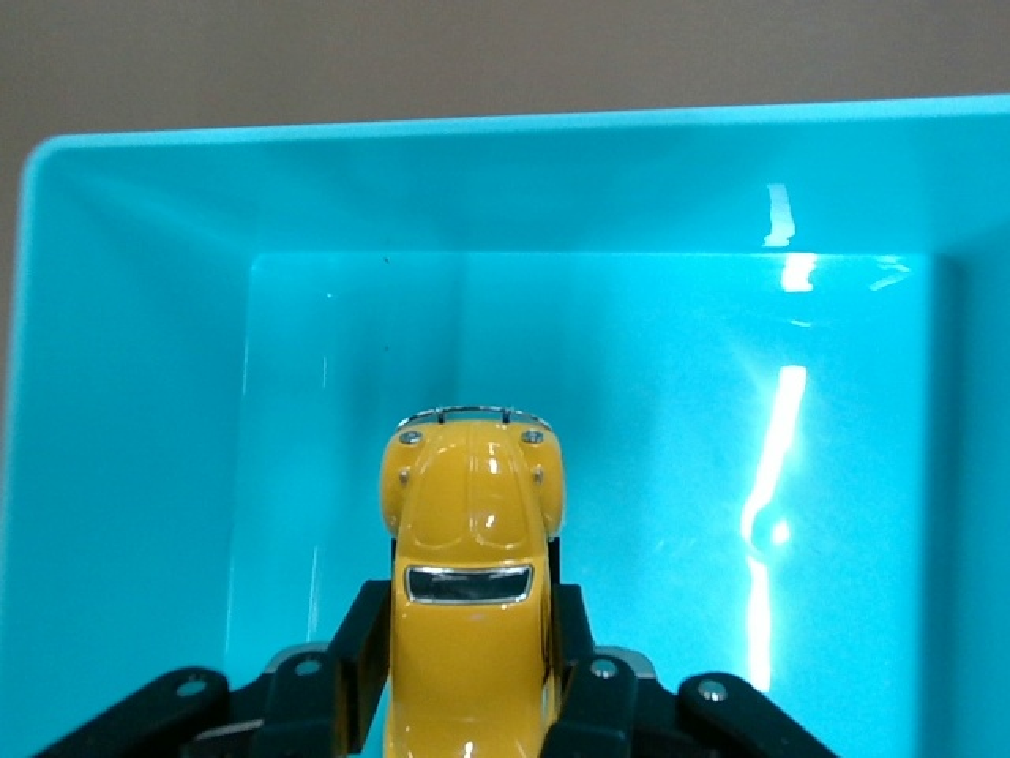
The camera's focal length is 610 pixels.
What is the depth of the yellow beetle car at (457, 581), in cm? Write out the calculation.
Actual span ≈ 3.7 cm
Edges: (393, 581), (549, 581)
Span in pixels = 549 - 393 = 156 px
Distance from the camera = focal length * actual span / span in pixels = 610 * 3.7 / 156 = 14.5 cm
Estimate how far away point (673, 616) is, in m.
0.233
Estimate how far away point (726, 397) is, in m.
0.232
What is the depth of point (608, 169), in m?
0.181
